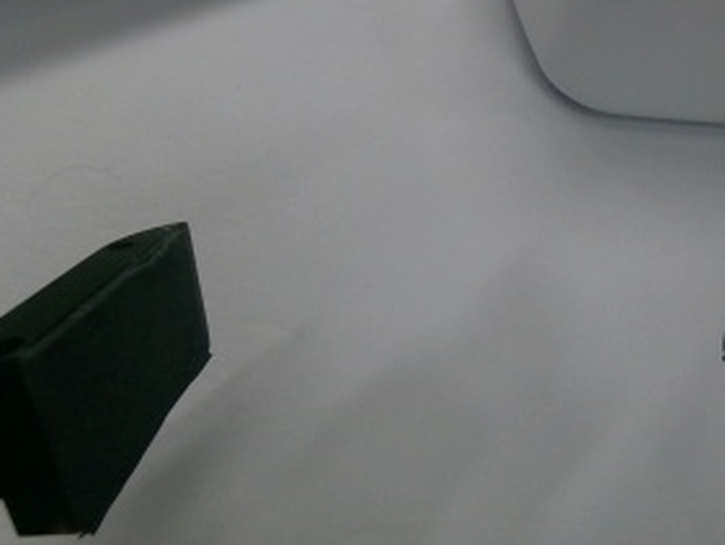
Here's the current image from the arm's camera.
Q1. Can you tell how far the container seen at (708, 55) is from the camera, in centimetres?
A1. The depth is 15.3 centimetres.

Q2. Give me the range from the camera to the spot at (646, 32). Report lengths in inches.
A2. The spot at (646, 32) sits about 5.9 inches away.

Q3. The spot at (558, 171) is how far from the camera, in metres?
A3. The camera is 0.165 metres from the spot at (558, 171).

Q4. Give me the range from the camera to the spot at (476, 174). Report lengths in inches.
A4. Looks like 6.3 inches.

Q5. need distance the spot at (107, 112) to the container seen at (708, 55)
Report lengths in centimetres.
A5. The distance is about 17.1 centimetres.

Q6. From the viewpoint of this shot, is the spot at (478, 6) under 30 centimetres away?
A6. yes

